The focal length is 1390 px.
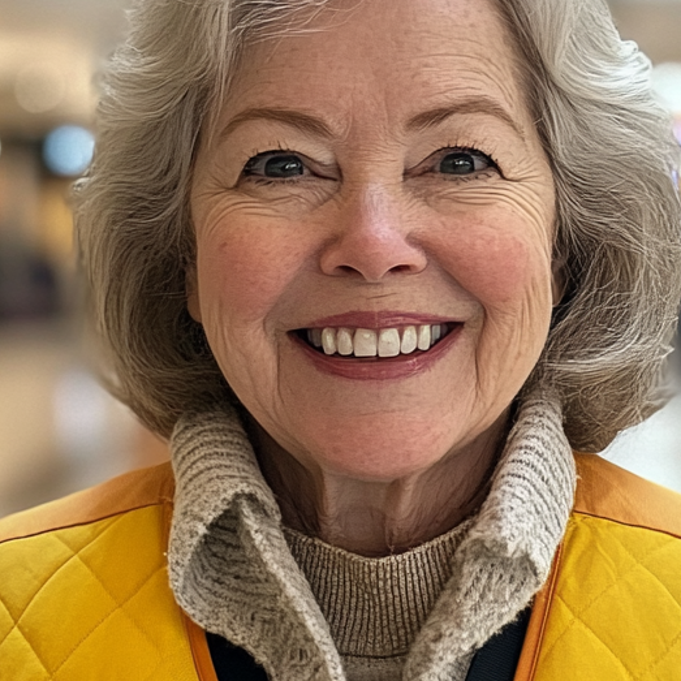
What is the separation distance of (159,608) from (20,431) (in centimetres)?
728

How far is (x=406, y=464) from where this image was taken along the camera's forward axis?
1082 mm

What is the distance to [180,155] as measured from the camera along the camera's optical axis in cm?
117

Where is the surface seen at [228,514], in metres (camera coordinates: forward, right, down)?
(1.16, -0.09, 0.15)

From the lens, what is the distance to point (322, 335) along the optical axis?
1.08m

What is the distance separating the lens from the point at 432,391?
3.55 feet

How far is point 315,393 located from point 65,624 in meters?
0.28

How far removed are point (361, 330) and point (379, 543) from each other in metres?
0.22

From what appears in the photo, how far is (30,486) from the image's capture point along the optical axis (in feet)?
26.0

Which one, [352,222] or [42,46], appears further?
[42,46]

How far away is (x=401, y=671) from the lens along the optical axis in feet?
3.79

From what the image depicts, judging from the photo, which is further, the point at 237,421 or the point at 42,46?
the point at 42,46

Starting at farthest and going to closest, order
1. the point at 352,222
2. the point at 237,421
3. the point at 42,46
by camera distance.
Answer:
the point at 42,46 > the point at 237,421 > the point at 352,222

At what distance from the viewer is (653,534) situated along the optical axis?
115 centimetres

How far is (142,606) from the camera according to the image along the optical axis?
113 cm

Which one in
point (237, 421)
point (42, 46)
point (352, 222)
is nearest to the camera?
point (352, 222)

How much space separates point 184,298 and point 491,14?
0.39 m

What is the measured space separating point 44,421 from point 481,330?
25.3 feet

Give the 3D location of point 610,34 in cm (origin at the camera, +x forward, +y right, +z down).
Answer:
(115, 22, -25)

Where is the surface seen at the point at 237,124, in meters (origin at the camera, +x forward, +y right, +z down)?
(1.09, -0.08, -0.17)

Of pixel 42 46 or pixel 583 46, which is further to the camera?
pixel 42 46

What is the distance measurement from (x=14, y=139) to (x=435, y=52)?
6097mm
